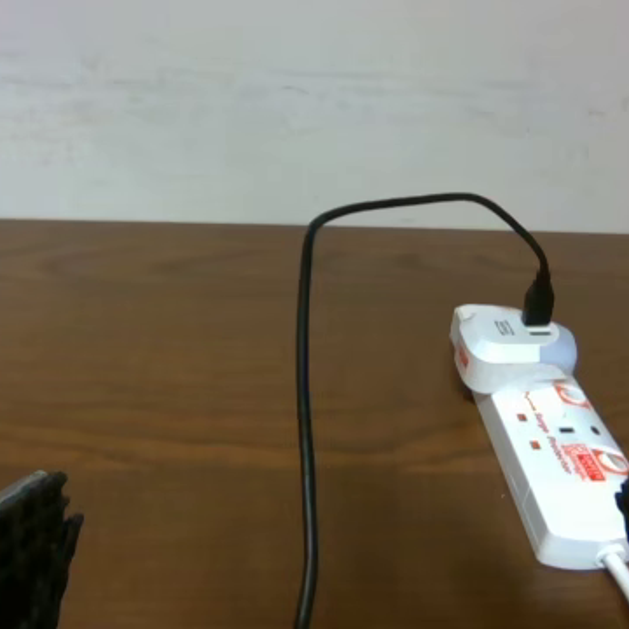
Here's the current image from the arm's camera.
The socket at pixel (565, 470) lies roughly 9.3 in from the fingertips.
